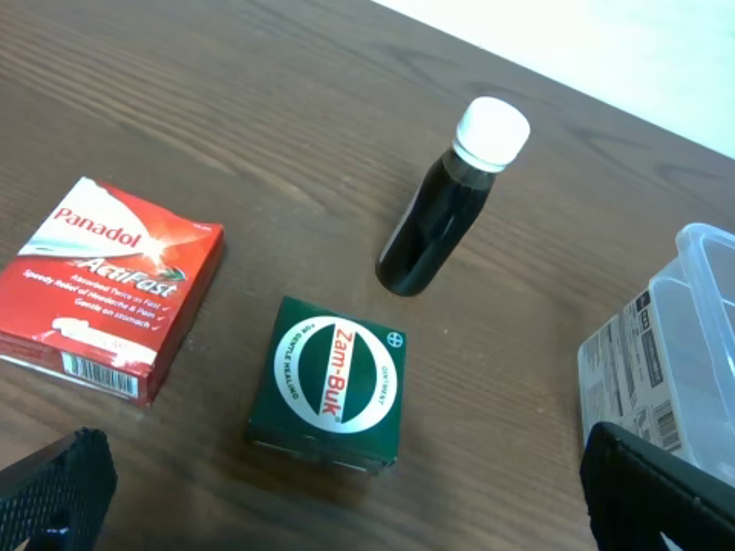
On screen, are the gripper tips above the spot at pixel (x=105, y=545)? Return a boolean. True
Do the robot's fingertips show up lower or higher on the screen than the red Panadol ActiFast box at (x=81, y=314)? Lower
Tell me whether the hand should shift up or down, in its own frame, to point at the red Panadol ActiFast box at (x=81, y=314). down
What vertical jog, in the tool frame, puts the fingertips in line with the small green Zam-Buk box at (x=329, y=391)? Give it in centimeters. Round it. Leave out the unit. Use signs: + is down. 6
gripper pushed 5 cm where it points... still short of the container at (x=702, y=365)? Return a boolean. True
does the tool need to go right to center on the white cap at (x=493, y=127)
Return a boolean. True
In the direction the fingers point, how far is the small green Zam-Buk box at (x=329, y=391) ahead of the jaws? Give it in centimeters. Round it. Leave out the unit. 10
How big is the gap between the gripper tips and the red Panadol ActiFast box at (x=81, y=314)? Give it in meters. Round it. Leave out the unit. 0.14
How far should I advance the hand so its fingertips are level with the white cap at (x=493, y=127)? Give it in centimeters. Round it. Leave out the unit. 15
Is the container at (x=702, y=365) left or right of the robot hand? right
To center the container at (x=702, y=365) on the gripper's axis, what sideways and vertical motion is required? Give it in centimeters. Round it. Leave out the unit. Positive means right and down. (16, 5)
